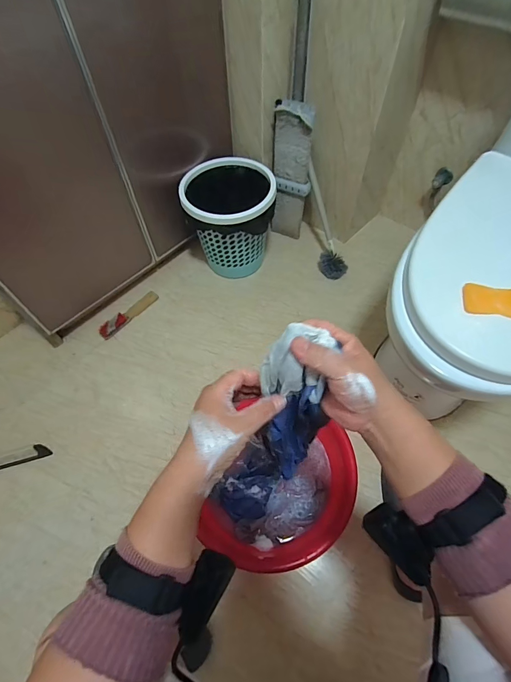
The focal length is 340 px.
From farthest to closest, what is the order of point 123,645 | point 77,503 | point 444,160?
1. point 444,160
2. point 77,503
3. point 123,645

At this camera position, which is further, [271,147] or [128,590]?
[271,147]

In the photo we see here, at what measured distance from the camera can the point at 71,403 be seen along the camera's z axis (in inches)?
35.69

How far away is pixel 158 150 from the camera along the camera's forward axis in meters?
1.638

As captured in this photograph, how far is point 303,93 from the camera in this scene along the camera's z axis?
2.905 feet

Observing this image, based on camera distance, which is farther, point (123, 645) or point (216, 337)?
point (216, 337)

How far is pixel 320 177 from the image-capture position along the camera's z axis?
1.045m

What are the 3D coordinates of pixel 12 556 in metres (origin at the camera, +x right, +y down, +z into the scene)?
(-0.549, 0.488, 0.753)

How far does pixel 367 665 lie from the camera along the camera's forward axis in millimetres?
612

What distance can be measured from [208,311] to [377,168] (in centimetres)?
66.2

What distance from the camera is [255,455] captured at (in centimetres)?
78.3

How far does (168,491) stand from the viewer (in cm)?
30.0

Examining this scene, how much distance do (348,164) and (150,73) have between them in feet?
3.449

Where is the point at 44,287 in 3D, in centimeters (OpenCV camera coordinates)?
(-55.6, -13.9, 89.1)

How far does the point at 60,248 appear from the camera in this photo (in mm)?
912

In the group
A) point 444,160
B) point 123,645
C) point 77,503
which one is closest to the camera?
point 123,645

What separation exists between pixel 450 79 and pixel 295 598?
128.3 cm

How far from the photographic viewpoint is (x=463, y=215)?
0.712m

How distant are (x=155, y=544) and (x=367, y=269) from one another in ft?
3.502

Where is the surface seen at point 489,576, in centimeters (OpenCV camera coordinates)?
(18.2, 18.3, 25.8)

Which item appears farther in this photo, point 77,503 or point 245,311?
point 245,311

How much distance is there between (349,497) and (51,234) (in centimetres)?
95.8

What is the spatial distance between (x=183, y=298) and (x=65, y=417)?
47.7 centimetres
